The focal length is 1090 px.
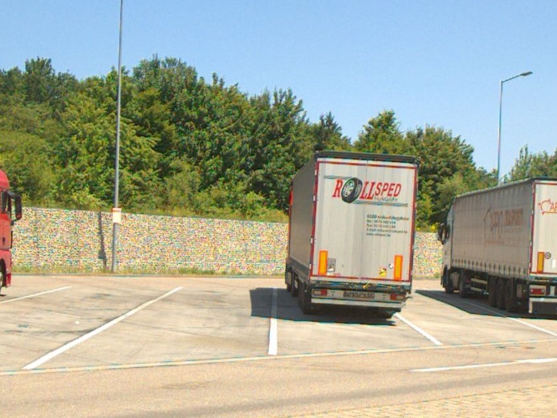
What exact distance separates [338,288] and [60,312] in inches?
280

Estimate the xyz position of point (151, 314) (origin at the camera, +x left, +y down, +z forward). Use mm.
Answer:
(3121, 2453, 26673)

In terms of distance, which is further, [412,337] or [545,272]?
[545,272]

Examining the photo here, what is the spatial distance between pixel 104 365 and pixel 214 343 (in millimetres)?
4092

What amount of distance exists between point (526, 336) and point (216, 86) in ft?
120

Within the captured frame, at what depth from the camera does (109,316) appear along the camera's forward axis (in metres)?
25.1

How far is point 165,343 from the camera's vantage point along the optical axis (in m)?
19.7

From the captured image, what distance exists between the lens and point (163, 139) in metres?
56.0

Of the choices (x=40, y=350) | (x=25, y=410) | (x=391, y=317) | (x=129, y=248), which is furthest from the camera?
(x=129, y=248)

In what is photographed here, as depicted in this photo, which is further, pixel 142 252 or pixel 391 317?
pixel 142 252

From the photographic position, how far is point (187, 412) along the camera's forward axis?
35.2 feet

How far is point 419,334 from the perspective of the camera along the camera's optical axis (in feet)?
79.6

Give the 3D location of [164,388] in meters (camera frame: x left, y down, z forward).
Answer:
(1.38, 2.08, 13.09)

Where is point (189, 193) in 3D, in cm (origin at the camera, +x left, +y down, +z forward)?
(451, -73, 5540)

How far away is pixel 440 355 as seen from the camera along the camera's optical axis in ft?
63.2

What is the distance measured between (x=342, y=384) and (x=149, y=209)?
39.1 meters

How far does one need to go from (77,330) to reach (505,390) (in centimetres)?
1138

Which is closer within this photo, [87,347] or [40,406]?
[40,406]

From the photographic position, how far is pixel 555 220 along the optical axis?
105ft

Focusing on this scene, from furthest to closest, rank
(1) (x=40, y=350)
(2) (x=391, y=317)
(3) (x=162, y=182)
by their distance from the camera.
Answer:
1. (3) (x=162, y=182)
2. (2) (x=391, y=317)
3. (1) (x=40, y=350)

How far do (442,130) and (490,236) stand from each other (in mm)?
38171

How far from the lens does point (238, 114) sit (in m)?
59.9

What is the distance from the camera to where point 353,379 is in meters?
14.4
